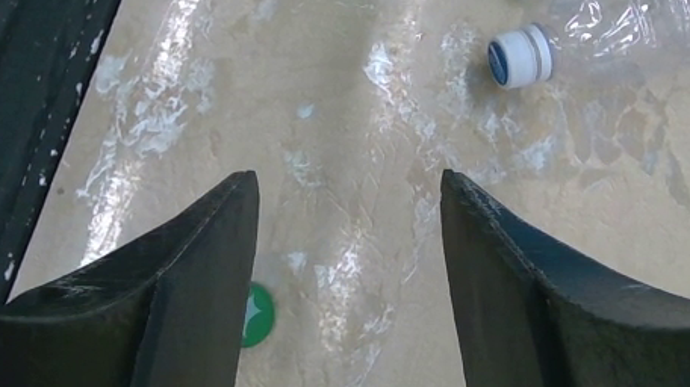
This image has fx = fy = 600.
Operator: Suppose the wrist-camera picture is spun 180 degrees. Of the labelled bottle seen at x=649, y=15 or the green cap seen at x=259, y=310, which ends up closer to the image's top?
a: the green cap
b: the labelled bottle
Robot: a
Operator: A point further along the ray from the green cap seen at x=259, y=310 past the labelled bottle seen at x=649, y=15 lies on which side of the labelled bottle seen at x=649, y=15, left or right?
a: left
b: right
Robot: b
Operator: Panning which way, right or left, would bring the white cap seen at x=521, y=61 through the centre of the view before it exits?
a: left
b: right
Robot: b
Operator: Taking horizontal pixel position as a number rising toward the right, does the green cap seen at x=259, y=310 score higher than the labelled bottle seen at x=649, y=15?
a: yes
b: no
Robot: b
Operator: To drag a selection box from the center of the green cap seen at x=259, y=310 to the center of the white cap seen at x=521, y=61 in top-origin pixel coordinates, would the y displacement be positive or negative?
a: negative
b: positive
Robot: a
